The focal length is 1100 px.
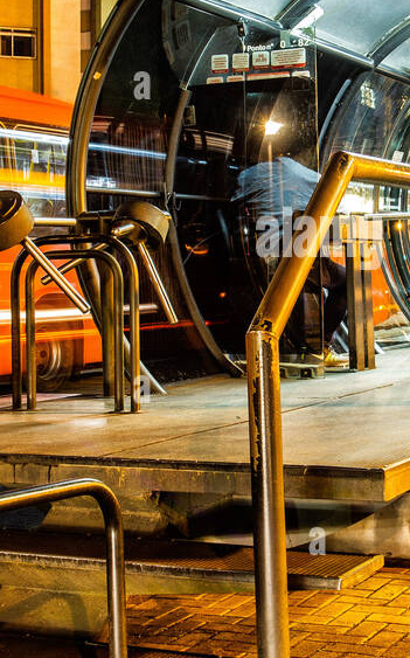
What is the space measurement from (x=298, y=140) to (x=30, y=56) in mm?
33247

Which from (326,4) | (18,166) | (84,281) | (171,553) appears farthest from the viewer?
(18,166)

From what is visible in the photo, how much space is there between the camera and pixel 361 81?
31.8 feet

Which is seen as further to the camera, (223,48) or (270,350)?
(223,48)

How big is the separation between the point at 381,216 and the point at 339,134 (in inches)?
73.2

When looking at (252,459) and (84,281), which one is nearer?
(252,459)

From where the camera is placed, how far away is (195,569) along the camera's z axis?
11.8 ft

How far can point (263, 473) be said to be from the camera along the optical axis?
10.6 ft

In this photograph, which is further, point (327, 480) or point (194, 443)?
point (194, 443)

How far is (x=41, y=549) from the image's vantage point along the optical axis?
4054 millimetres

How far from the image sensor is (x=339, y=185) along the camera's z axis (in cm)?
371

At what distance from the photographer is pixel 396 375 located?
745 centimetres

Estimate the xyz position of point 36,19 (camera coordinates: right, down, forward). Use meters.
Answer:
(-5.97, -11.08, 39.96)

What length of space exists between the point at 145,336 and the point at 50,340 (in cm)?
544

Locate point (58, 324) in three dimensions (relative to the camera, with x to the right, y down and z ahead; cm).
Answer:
(-163, -6, 1274)

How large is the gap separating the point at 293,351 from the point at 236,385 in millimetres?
1327

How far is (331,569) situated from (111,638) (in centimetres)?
115

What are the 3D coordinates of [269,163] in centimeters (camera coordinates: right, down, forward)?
(50, -129, 851)

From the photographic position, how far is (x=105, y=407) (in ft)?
19.6

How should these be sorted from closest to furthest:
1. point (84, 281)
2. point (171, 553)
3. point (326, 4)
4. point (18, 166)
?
point (171, 553) < point (84, 281) < point (326, 4) < point (18, 166)

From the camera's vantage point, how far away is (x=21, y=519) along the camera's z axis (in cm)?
649

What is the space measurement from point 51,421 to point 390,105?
237 inches

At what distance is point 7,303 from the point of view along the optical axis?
11970 millimetres
